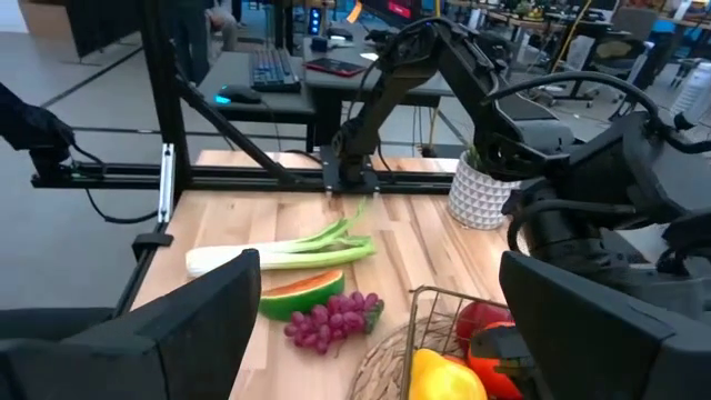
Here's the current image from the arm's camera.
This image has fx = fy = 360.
[request] If this photo were rotated a quarter turn clockwise, which part would the red apple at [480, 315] end up in, bottom or top?
[reply] bottom
[request] If the gripper's shell got scuffed by the red apple, which side, left or right in the camera's view, would the scuff most likely be on?
[reply] right
